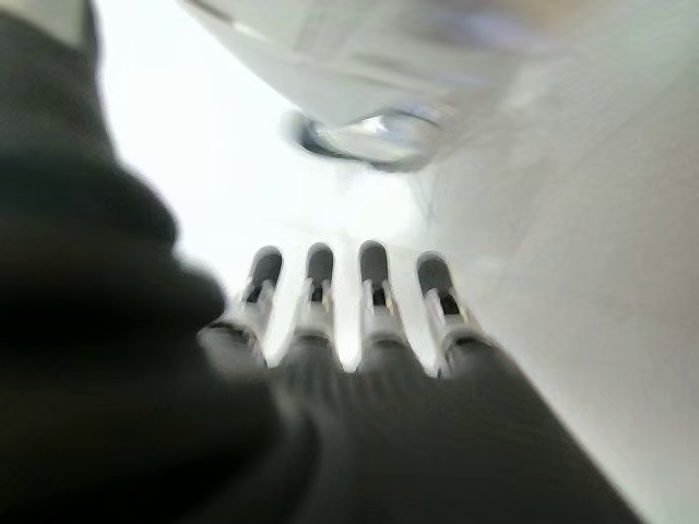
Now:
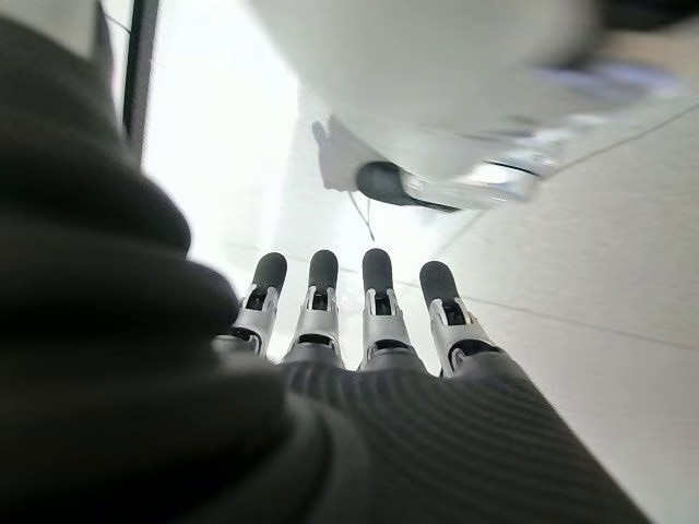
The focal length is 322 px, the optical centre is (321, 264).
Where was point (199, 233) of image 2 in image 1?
hidden
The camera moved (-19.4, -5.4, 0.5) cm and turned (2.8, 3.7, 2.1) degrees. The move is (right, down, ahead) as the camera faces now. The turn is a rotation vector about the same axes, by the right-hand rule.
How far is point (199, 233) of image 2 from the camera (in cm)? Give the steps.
Same point in image 1: hidden, so can't triangulate
Depth by eye ≈ 58.7 cm
